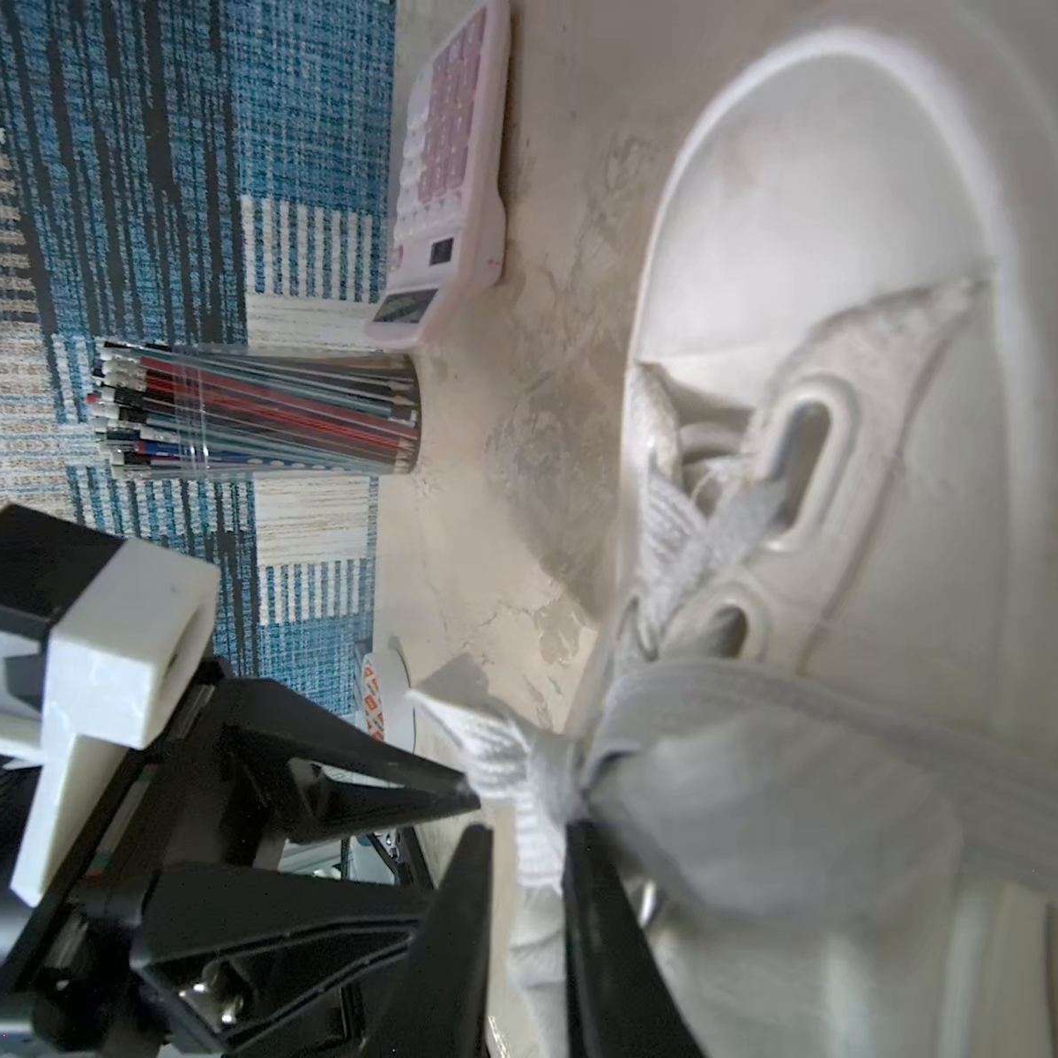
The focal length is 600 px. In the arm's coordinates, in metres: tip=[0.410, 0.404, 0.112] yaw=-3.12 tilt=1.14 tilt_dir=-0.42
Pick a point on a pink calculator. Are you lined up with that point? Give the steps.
Pink calculator: pixel (446, 236)
Where the gripper would land if lowered vertically: (876, 743)
Error right in the picture ≈ -0.193 m
Error up in the picture ≈ 0.164 m
Picture right, in the arm's axes = (cos(yaw), sin(yaw)) = (cos(-3.12), sin(-3.12)) = (-1.000, -0.022)
Picture up, in the arm's axes = (-sin(yaw), cos(yaw)) = (0.022, -1.000)
Move = error right · picture right + error up · picture up = -0.193 · (-1.000, -0.022) + 0.164 · (0.022, -1.000) = (0.197, -0.160) m
Goal = tip + move = (0.410, 0.404) + (0.197, -0.160) = (0.607, 0.244) m
Length of the move = √(0.197² + (-0.160)²) = 0.254 m
Lined up (within 0.02 m)? 0.254 ≥ 0.02, so no
